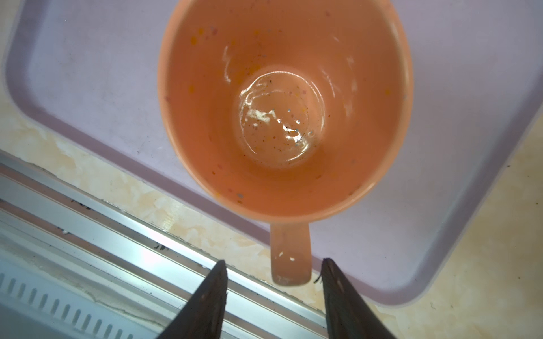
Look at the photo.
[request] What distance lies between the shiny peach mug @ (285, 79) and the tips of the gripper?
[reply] Looks like 11.7 cm.
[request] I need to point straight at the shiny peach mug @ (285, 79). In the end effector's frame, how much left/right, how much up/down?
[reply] You'd move 1.1 cm to the right and 7.5 cm up.
